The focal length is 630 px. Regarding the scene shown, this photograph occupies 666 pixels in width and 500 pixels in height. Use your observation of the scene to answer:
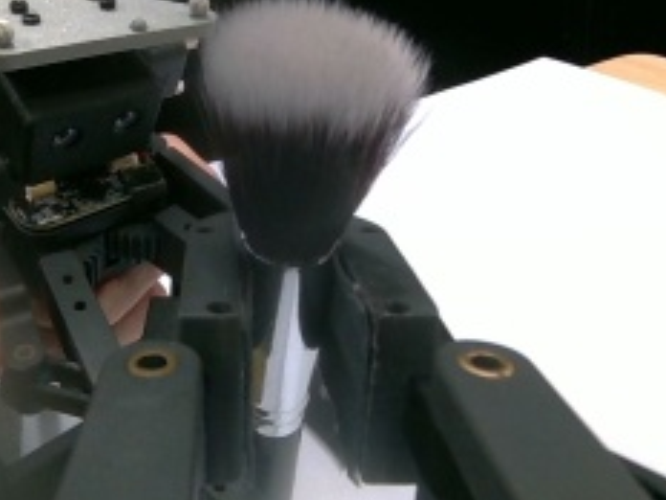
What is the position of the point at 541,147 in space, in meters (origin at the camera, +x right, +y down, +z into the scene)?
(0.148, -0.075, 0.482)

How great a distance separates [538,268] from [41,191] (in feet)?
0.92

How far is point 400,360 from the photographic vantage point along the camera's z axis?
0.255 feet

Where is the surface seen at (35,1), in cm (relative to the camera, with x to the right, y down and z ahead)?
(-8.3, -7.0, 16.2)

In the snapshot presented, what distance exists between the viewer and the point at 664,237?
382 millimetres

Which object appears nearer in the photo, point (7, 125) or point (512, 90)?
point (7, 125)

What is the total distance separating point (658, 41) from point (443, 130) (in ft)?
3.41

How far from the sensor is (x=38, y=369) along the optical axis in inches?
5.76

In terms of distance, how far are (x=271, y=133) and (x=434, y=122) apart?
0.49 m

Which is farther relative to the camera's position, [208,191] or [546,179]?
[546,179]

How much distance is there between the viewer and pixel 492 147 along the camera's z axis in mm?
492

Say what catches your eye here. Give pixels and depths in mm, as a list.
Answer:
- brush (305, 139): 72 mm

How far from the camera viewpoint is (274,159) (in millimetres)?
74

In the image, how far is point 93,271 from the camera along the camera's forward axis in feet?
0.62

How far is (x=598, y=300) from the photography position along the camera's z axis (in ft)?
1.14

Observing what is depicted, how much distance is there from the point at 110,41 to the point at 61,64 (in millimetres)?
23

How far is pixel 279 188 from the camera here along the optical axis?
0.08 m

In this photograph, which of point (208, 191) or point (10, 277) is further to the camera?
point (208, 191)
